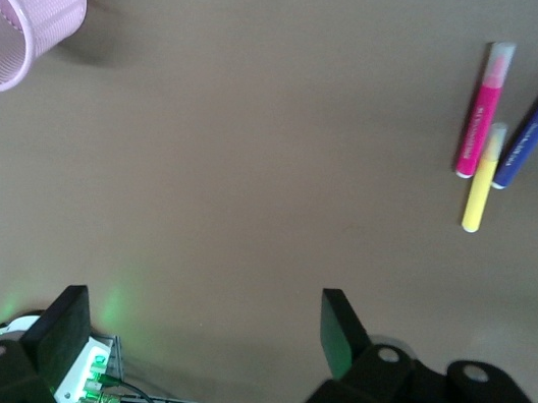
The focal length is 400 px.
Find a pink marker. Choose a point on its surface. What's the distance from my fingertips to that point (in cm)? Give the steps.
Where the fingertips would meet: pixel (205, 312), depth ≈ 16.4 cm
Pink marker: pixel (502, 51), depth ≈ 31.4 cm
Ahead = object depth − fingertip depth = 31.4 − 16.4 = 15.0 cm
Right of the fingertips ≈ 22.9 cm
Down from the fingertips ≈ -15.2 cm
Distance = √(ahead² + right² + down²) = √(15.0² + 22.9² + (-15.2)²) = 31.3 cm
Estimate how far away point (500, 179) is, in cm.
37.9
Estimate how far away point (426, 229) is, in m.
0.438
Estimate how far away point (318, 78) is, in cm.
34.6
